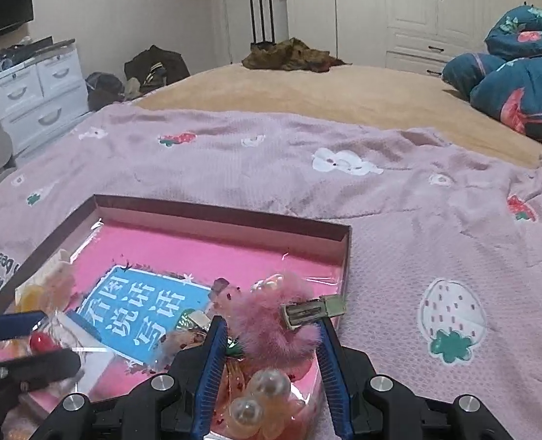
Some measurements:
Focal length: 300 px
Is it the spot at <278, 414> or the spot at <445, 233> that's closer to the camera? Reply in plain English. Should be the spot at <278, 414>.
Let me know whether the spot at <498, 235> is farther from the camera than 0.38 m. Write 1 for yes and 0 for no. 0
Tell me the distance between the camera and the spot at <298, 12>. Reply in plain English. Maybe 2.039 m.
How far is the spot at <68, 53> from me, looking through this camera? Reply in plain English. It's 1.129 m away.
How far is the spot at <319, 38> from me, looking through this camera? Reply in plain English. Depth: 2.125 m.
